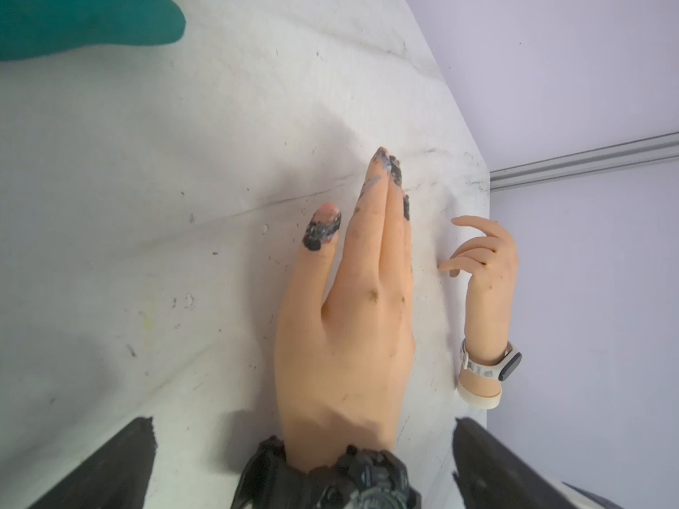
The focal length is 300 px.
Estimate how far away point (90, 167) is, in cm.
10.5
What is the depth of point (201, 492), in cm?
13.1
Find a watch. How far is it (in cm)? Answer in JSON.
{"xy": [348, 498], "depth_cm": 11.5}
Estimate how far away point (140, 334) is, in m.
0.12
